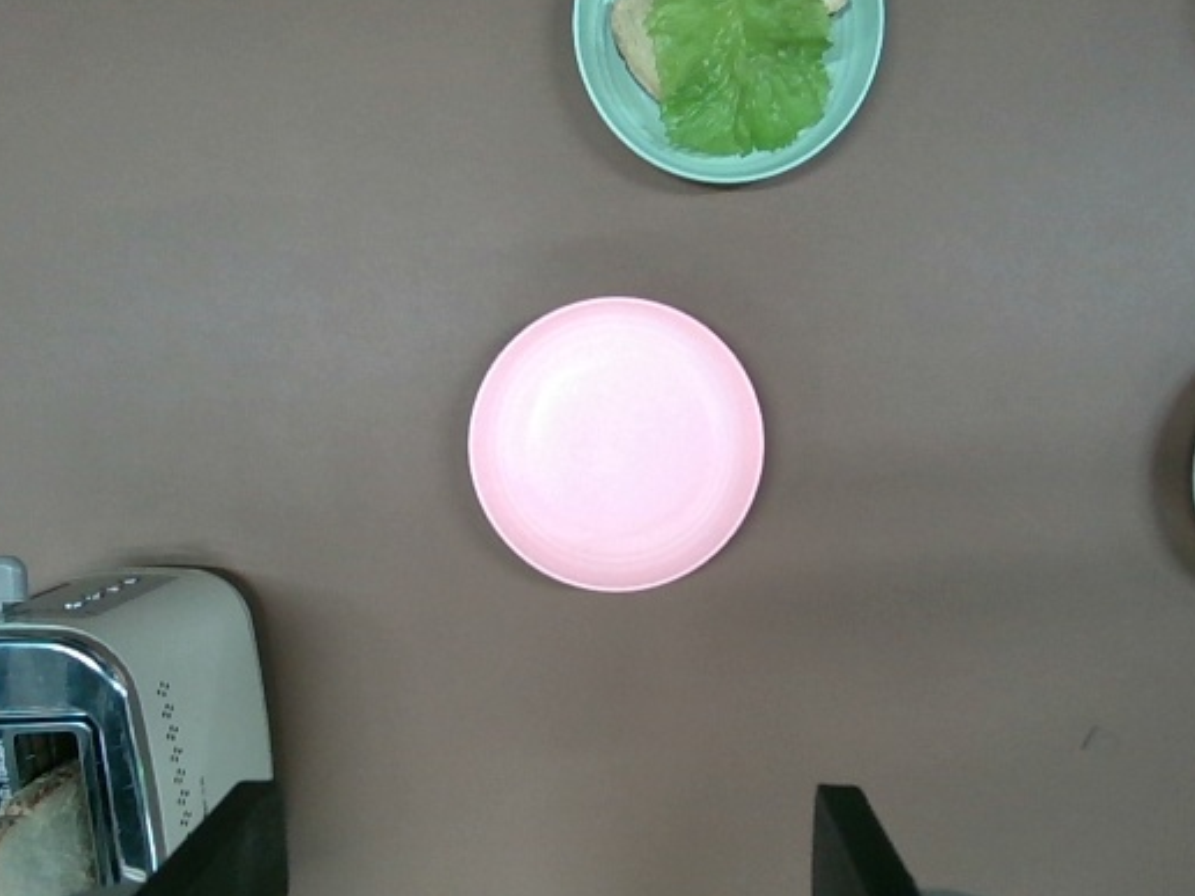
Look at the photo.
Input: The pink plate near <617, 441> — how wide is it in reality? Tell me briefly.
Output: About 8.0 inches across.
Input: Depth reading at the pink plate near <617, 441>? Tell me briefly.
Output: Maybe 24.7 inches.
